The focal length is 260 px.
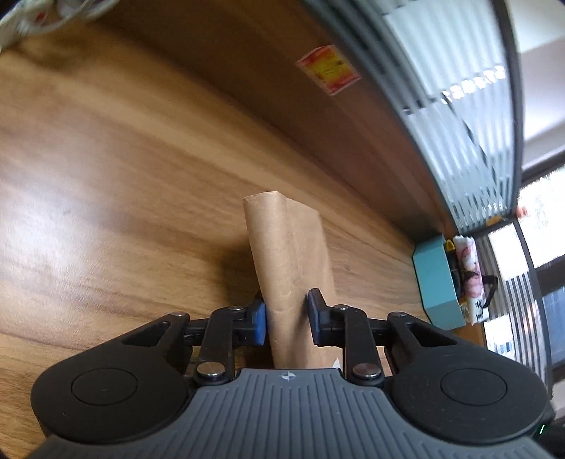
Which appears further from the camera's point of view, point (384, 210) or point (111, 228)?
point (384, 210)

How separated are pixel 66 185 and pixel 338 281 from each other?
0.268 meters

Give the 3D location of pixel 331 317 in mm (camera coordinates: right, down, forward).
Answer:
(18, 36, 102)

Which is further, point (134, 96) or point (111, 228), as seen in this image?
point (134, 96)

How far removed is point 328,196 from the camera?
0.347 metres

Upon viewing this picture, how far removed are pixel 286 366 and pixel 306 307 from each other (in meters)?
0.034

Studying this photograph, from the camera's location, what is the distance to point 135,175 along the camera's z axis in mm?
139

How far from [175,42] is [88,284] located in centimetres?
21.9

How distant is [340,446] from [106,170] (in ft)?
0.538

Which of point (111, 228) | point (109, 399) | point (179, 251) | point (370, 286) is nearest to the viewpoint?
point (109, 399)

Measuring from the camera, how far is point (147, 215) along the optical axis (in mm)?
138

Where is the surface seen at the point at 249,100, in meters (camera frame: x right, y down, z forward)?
(-0.043, -0.144, 0.262)

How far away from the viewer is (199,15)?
6.37 inches

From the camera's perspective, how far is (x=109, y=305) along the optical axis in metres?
0.104

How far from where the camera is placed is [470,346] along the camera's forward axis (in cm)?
6.1

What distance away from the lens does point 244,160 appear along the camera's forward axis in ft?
0.758

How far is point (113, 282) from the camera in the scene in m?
0.109

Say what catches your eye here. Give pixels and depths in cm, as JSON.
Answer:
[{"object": "wooden bench", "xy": [123, 159], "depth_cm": 13.5}, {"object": "wooden back panel", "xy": [268, 71], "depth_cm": 23.3}, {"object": "teal box", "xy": [436, 278], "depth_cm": 57.1}]
